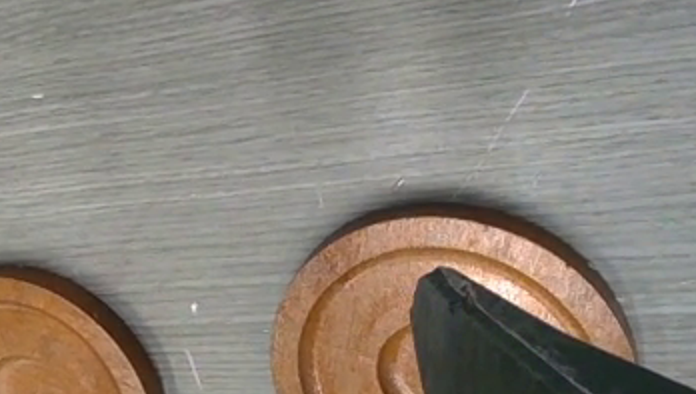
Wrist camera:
I need to know which is nearer the camera, the spot at pixel column 69, row 59 or the spot at pixel column 575, row 7.
The spot at pixel column 575, row 7.
Please give distance of the spot at pixel column 289, row 149 from the spot at pixel column 29, row 131. (Unit: millimetres)
95 millimetres.
If you stretched a string from the spot at pixel column 611, row 103 straight to the spot at pixel column 69, row 59, how long would it be? (Unit: millimetres)
166 millimetres.
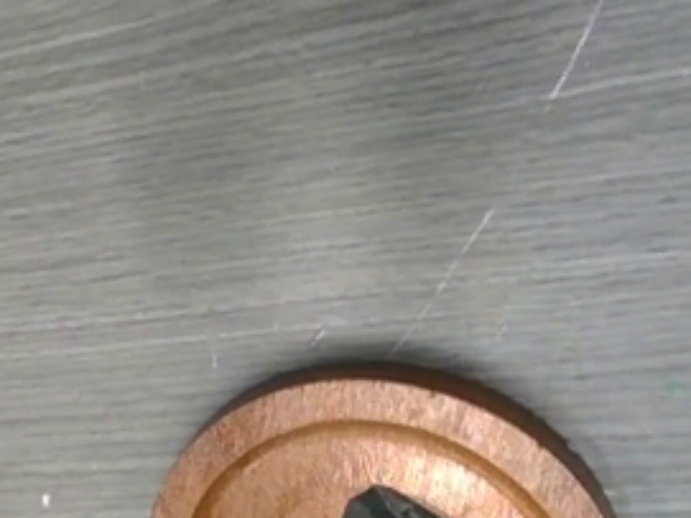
Please give distance of the spot at pixel column 383, row 246 from the spot at pixel column 161, row 8. (Unit: millimetres)
71 millimetres.
If you stretched a string from the spot at pixel column 14, row 167 straight to the spot at pixel column 77, row 200, how long would it be? (Unit: millimetres)
18 millimetres.
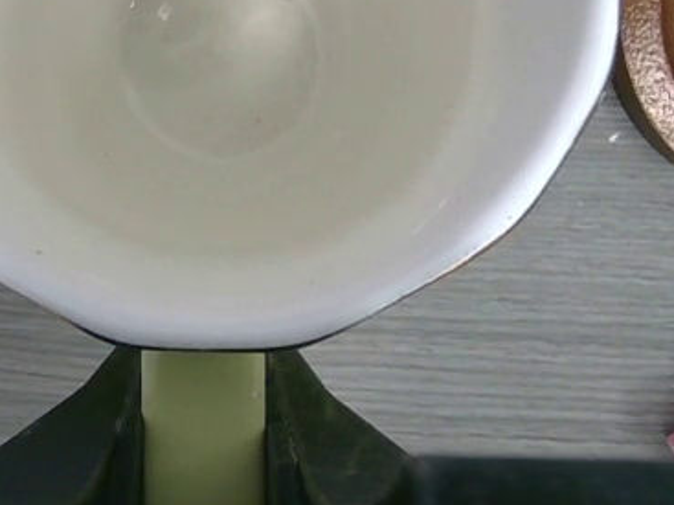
Please give distance of the spot at pixel column 603, row 142 from the spot at pixel column 221, row 281. (Unit: millimetres)
155 millimetres.
If you stretched a string from the spot at pixel column 48, row 336 straight to the spot at pixel column 390, row 37, how long would it be? (Unit: millimetres)
146 millimetres.
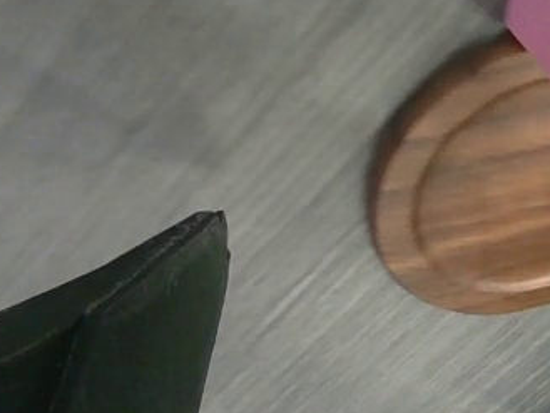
Please give distance of the spot at pixel column 181, row 69 from the spot at pixel column 159, row 111. (Unit: millimetres)
11 millimetres.
If you stretched a string from the spot at pixel column 544, row 393 straight to the spot at pixel column 298, row 271, how long would it be? (Unit: millimetres)
113 millimetres.
